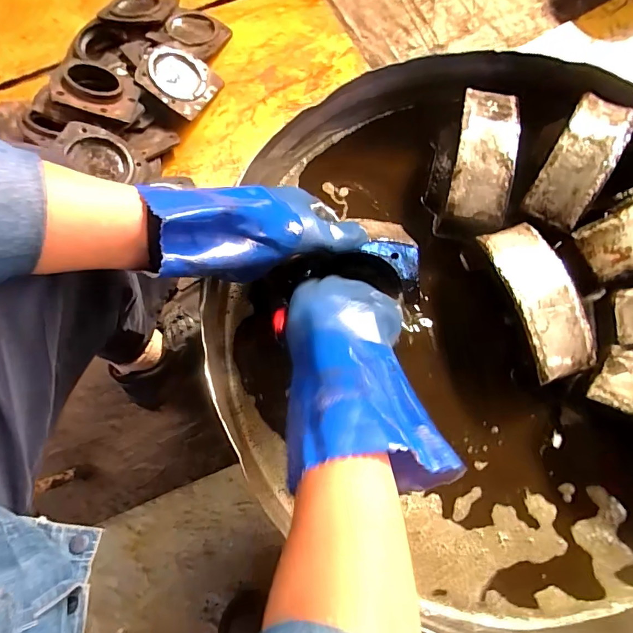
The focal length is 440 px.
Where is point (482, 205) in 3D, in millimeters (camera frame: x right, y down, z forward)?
(177, -119, 463)

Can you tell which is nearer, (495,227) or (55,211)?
(55,211)

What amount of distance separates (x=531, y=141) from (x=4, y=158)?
55.0 centimetres

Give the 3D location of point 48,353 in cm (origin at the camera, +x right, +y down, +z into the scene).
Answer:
(-23.9, 3.3, 39.0)

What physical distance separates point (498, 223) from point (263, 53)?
919 millimetres

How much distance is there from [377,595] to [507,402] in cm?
30.1

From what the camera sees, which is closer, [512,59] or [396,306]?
[396,306]

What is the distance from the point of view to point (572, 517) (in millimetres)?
428

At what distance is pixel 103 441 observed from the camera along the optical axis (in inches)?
30.81

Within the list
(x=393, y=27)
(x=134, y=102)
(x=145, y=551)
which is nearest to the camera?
(x=145, y=551)

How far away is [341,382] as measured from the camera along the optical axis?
30.2cm

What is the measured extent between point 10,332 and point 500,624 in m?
0.50

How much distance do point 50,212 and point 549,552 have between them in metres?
0.52

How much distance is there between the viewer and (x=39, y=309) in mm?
375

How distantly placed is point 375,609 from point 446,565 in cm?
24.9

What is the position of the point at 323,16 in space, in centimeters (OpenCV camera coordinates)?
(1.8, -80.3, 115.3)

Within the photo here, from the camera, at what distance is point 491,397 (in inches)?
18.24

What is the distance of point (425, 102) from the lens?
0.56 meters

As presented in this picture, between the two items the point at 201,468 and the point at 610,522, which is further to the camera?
the point at 201,468

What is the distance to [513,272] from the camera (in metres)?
0.43

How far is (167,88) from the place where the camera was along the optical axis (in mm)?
990

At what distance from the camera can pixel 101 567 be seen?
714mm

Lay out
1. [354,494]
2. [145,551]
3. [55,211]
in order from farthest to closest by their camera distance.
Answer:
1. [145,551]
2. [55,211]
3. [354,494]
